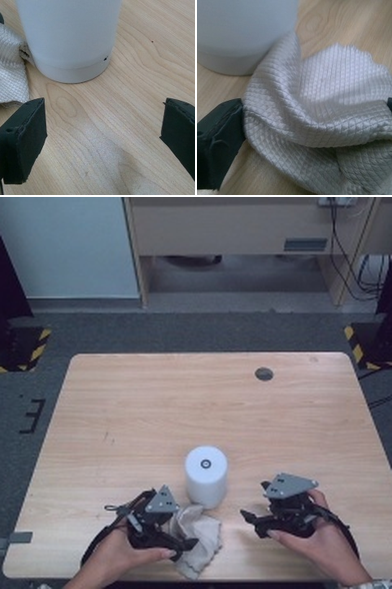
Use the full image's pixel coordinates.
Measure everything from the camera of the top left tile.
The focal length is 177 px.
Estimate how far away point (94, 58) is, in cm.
15.4
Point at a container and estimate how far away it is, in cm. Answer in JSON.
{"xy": [69, 37], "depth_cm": 12.9}
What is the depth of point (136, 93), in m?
0.169
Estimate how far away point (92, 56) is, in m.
0.151
